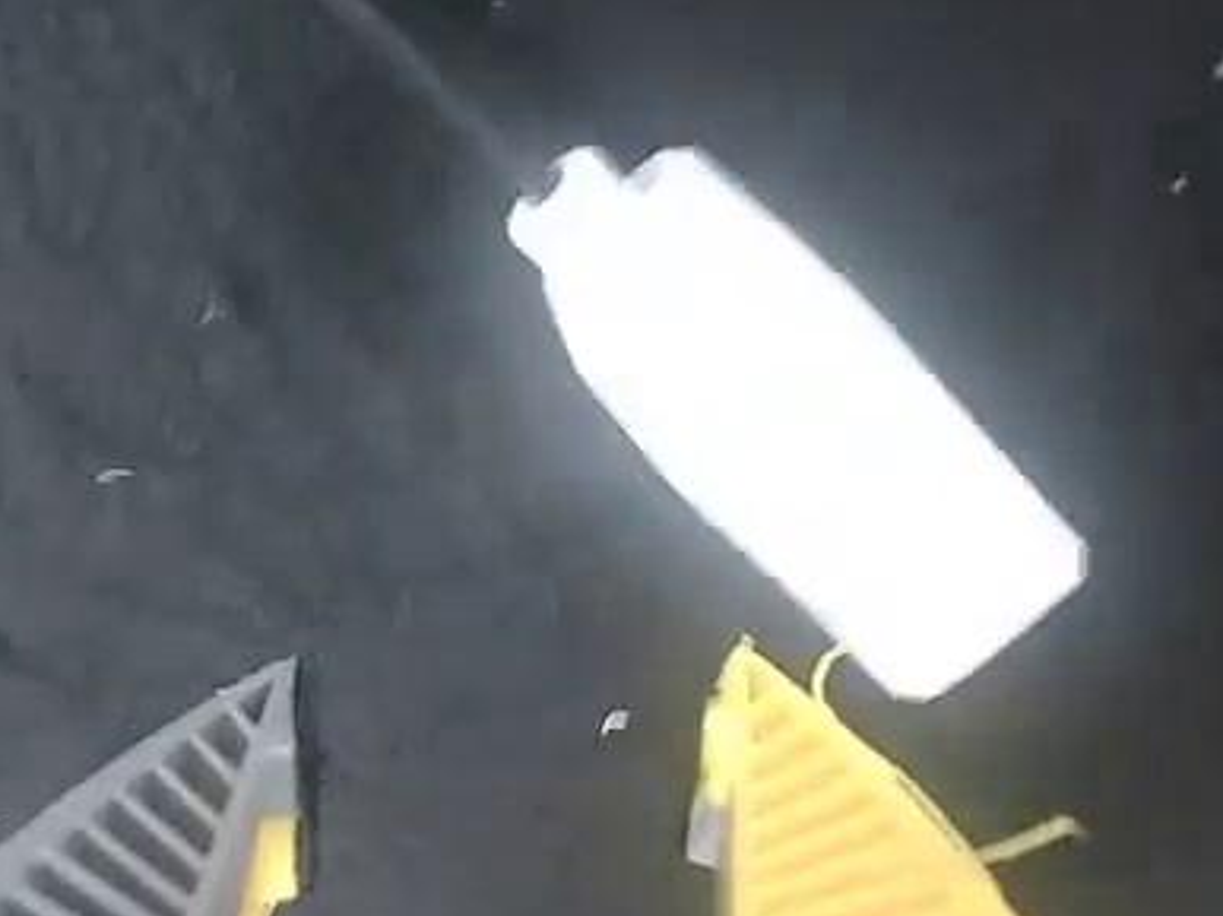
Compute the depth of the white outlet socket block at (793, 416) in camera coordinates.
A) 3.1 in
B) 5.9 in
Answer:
B
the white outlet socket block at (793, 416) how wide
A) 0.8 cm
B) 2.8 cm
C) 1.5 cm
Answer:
B
